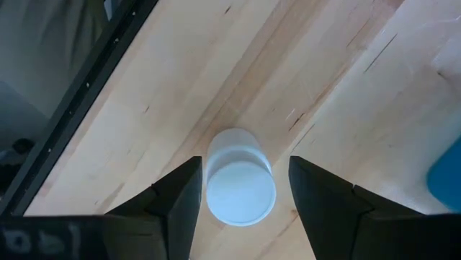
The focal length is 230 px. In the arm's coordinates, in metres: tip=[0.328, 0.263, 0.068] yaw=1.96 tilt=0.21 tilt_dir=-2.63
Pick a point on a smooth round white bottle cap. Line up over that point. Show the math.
Smooth round white bottle cap: pixel (240, 189)
Where the gripper would land: (251, 167)
Offset right in the picture ≈ -0.005 m
Offset up in the picture ≈ -0.010 m
Picture right, in the arm's axes = (cos(yaw), sin(yaw)) = (cos(1.96), sin(1.96)) = (-0.379, 0.925)
Picture up, in the arm's axes = (-sin(yaw), cos(yaw)) = (-0.925, -0.379)
Move = offset right × picture right + offset up × picture up = -0.005 × (-0.379, 0.925) + (-0.010) × (-0.925, -0.379) = (0.011, -0.001) m
Target = tip + move = (0.328, 0.263) + (0.011, -0.001) = (0.339, 0.262) m
Length of the move = √(0.011² + (-0.001)²) = 0.011 m
Lined up to begin with (within 0.02 m)? 0.011 < 0.02, so yes
